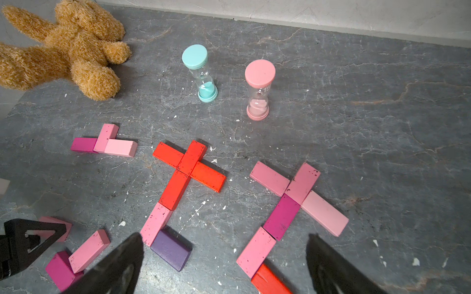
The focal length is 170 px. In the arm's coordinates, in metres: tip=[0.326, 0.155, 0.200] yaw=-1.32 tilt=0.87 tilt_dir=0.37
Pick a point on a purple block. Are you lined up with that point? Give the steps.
Purple block: pixel (282, 216)
Going straight down, the gripper lands at: (243, 228)
Error right in the image ≈ 0.060 m
Error up in the image ≈ 0.017 m
Image right, in the arm's axes = (cos(yaw), sin(yaw)) = (cos(-1.32), sin(-1.32)) = (0.248, -0.969)
Image up, in the arm's axes = (-sin(yaw), cos(yaw)) = (0.969, 0.248)
Move = error right · image right + error up · image up = 0.060 · (0.248, -0.969) + 0.017 · (0.969, 0.248) = (0.031, -0.054) m
New position = tip + move = (0.326, 0.155) + (0.031, -0.054) = (0.357, 0.101) m
Distance to move = √(0.031² + (-0.054)²) = 0.062 m
Lined up (within 0.02 m)? 0.062 ≥ 0.02, so no
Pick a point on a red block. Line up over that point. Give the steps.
Red block: pixel (177, 185)
Going straight down, the gripper lands at: (243, 228)
Error right in the image ≈ -0.113 m
Error up in the image ≈ 0.065 m
Image right, in the arm's axes = (cos(yaw), sin(yaw)) = (cos(-1.32), sin(-1.32)) = (0.248, -0.969)
Image up, in the arm's axes = (-sin(yaw), cos(yaw)) = (0.969, 0.248)
Move = error right · image right + error up · image up = -0.113 · (0.248, -0.969) + 0.065 · (0.969, 0.248) = (0.035, 0.126) m
New position = tip + move = (0.326, 0.155) + (0.035, 0.126) = (0.361, 0.281) m
Distance to move = √(0.035² + 0.126²) = 0.131 m
Lined up already (within 0.02 m)? 0.131 ≥ 0.02, so no
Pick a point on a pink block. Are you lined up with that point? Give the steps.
Pink block: pixel (316, 206)
Going straight down, the gripper lands at: (243, 228)
Error right in the image ≈ 0.111 m
Error up in the image ≈ 0.030 m
Image right, in the arm's axes = (cos(yaw), sin(yaw)) = (cos(-1.32), sin(-1.32)) = (0.248, -0.969)
Image up, in the arm's axes = (-sin(yaw), cos(yaw)) = (0.969, 0.248)
Move = error right · image right + error up · image up = 0.111 · (0.248, -0.969) + 0.030 · (0.969, 0.248) = (0.057, -0.100) m
New position = tip + move = (0.326, 0.155) + (0.057, -0.100) = (0.383, 0.055) m
Distance to move = √(0.057² + (-0.100)²) = 0.115 m
Lined up (within 0.02 m)? 0.115 ≥ 0.02, so no
